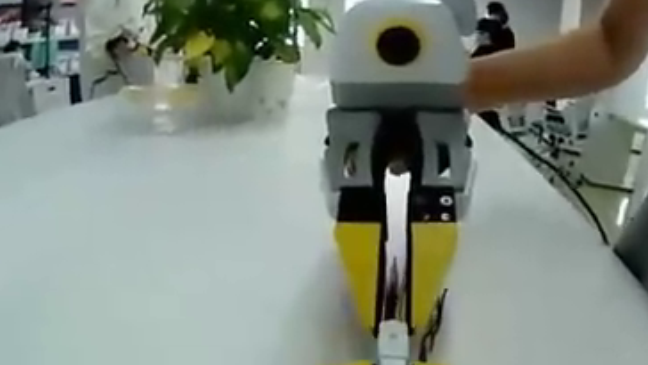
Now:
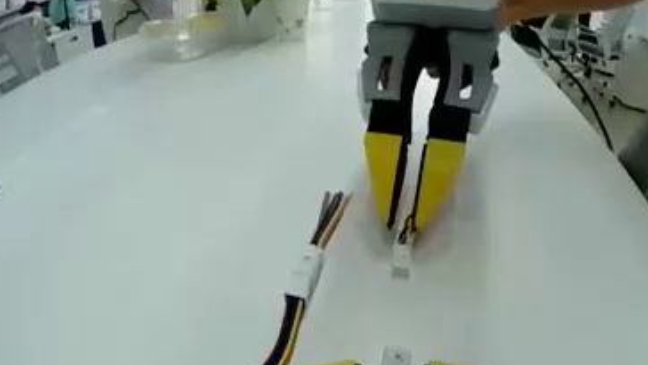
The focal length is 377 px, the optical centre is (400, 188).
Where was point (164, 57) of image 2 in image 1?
[142, 126]
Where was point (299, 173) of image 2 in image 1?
[294, 274]
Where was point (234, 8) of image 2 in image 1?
[216, 82]
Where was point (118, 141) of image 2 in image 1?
[93, 214]
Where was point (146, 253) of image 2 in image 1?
[129, 355]
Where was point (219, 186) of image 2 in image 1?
[206, 282]
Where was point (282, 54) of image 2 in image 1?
[262, 136]
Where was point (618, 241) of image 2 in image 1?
[626, 333]
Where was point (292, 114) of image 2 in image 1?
[279, 205]
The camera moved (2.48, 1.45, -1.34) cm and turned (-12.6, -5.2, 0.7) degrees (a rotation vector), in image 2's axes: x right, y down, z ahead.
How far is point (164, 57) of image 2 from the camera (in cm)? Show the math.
Match in image 1: (142, 126)
Lens distortion: too large to triangulate
Depth by eye ~ 61.0 cm
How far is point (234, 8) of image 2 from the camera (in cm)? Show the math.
Match in image 1: (216, 82)
Lens distortion: too large to triangulate
Depth by eye ~ 58.4 cm
